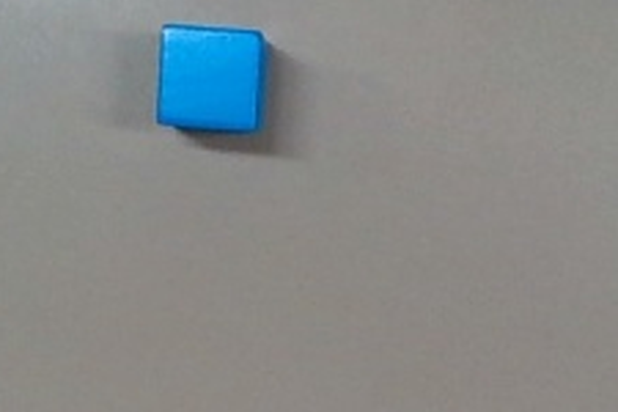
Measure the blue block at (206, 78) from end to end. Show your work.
Real size ≈ 5.2 cm
Edges: (161, 76), (266, 81)
Size in pixels = sqrt((266 - 161)^2 + (81 - 76)^2) = 105 px
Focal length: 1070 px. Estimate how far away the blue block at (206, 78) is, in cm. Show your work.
Distance from the camera = focal length * real size / size in pixels = 1070 * 5.2 / 105 = 53.0 cm
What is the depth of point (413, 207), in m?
0.581
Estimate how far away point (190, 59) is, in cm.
52.3
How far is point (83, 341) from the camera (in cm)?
59.3
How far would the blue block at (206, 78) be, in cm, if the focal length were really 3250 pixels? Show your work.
Distance from the camera = focal length * real size / size in pixels = 3250 * 5.2 / 105 = 161.0 cm
